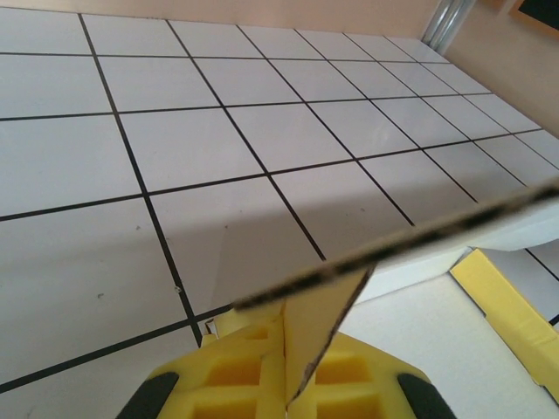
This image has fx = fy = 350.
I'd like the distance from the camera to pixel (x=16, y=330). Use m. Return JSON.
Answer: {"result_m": 0.167}
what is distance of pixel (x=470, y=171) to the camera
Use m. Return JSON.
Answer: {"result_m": 0.384}
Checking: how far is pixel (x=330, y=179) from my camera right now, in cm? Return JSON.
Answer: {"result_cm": 31.0}
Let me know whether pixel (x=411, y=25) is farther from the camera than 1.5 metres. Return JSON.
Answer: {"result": false}
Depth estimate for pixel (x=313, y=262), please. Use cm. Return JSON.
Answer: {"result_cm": 24.2}
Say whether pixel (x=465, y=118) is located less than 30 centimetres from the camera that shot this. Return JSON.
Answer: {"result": false}
